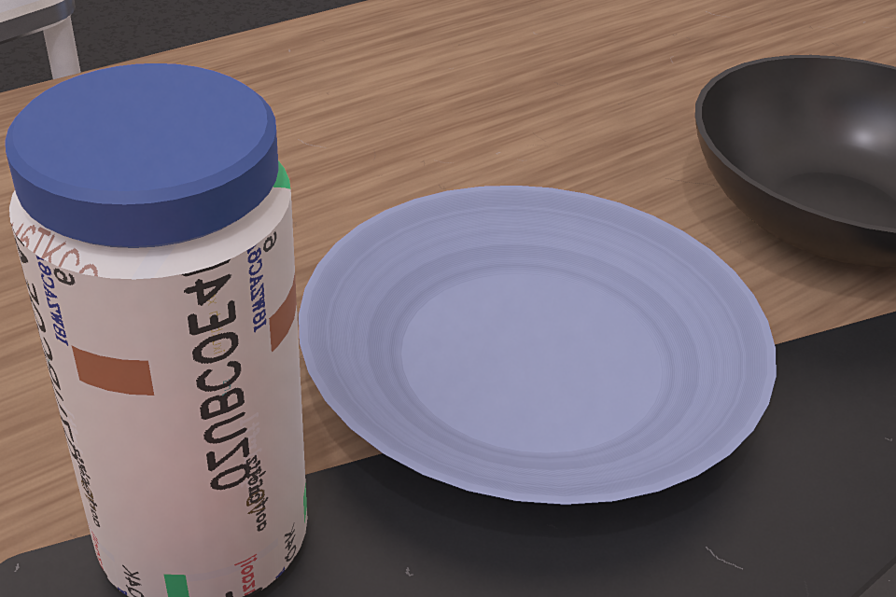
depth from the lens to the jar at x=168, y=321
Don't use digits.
Twenty-four centimetres
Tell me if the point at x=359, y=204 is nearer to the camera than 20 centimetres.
No
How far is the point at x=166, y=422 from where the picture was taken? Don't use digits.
Twenty-six centimetres
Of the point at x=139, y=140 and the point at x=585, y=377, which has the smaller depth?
The point at x=139, y=140
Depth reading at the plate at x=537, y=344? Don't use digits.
Forty-two centimetres
